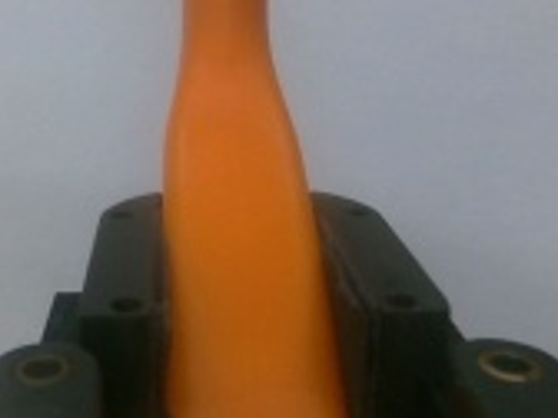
Distance of pixel (516,386) from the lens?
(a) 11.2 centimeters (b) 7.1 centimeters (c) 17.7 centimeters
b
Distance of pixel (157,356) from the lens?
(a) 27.2 centimeters (b) 14.7 centimeters (c) 7.9 centimeters
c
Distance of pixel (403,376) from the lens?
(a) 16.2 centimeters (b) 8.1 centimeters
b
Distance of pixel (367,267) from the lens?
(a) 8.9 centimeters (b) 18.5 centimeters (c) 79.2 centimeters (d) 38.3 centimeters
a
Distance of pixel (413,160) from the lens?
(a) 14.5 centimeters (b) 23.5 centimeters
b
Distance of pixel (450,114) from the lens?
(a) 25.3 centimeters (b) 13.3 centimeters
a
What's the camera depth reading for pixel (453,48)?
(a) 27.8 centimeters (b) 14.3 centimeters (c) 7.4 centimeters (d) 3.8 centimeters
a
